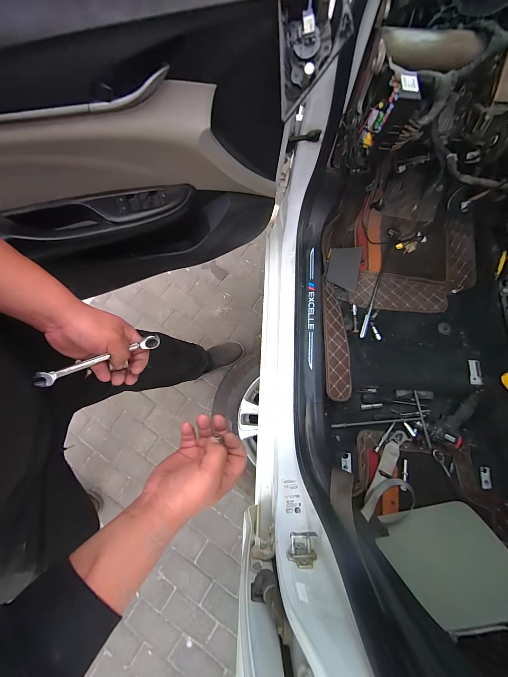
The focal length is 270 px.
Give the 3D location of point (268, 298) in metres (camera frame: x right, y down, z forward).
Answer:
(0.058, -0.161, 1.065)

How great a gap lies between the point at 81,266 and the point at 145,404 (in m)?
0.692

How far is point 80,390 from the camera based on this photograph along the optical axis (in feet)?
1.680

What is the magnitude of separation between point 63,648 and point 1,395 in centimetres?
25.4

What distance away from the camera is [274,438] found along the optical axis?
92.3 centimetres

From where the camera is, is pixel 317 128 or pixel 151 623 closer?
pixel 317 128

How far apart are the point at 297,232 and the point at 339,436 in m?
0.712

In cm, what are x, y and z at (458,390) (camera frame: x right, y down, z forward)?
(68.1, 17.5, 88.4)

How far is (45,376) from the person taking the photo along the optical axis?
395 mm

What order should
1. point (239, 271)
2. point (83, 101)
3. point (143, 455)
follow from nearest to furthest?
point (83, 101), point (143, 455), point (239, 271)

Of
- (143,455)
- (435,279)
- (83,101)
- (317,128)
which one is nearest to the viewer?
(83,101)

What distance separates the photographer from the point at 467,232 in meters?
0.953

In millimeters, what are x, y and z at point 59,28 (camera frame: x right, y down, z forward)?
(-241, -385, 328)

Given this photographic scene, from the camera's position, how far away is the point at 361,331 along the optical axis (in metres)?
0.941

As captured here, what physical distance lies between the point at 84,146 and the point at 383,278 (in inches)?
37.79

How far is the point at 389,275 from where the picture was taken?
1.011 metres

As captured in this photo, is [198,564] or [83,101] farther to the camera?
[198,564]

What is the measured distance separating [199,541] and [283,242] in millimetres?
1208

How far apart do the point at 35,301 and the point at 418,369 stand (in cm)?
98.5

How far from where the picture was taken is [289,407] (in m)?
0.953

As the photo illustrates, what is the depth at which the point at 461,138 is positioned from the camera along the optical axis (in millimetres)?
702

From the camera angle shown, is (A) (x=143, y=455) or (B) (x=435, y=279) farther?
(A) (x=143, y=455)

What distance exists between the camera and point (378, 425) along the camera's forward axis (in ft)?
2.923
